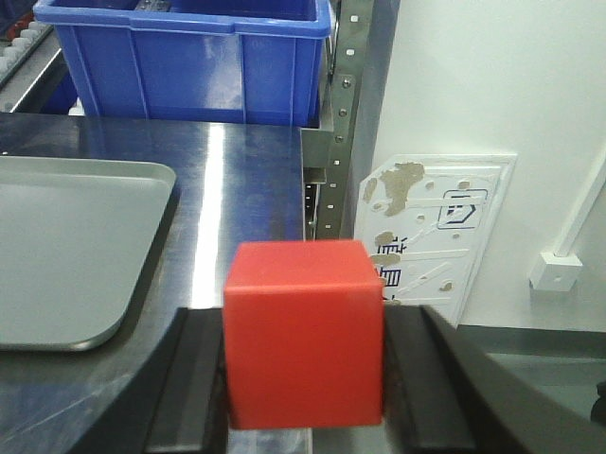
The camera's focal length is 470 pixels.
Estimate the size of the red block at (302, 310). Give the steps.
Real size ≈ 4.5 cm
Edges: (301, 241), (306, 426)
Size in the image = √((306 - 301)² + (426 - 241)²) = 185 px
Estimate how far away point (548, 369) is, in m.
1.30
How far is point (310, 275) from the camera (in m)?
0.10
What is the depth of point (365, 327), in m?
0.10
